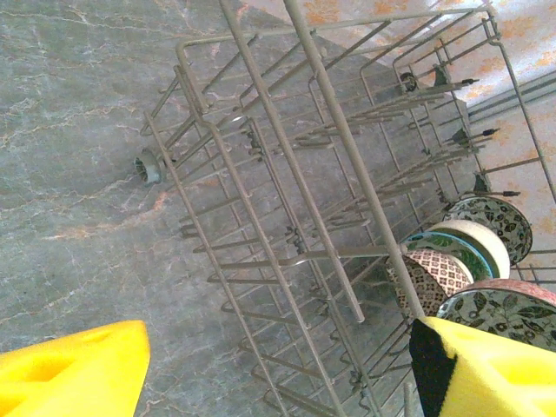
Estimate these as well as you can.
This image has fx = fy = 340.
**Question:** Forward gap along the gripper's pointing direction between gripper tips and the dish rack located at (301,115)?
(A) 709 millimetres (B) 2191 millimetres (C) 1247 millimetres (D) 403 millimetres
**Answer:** D

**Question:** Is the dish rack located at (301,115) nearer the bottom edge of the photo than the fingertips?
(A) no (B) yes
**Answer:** A

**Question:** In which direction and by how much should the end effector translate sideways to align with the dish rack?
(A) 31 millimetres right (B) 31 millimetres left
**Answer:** A

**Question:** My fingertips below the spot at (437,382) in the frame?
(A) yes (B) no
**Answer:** B

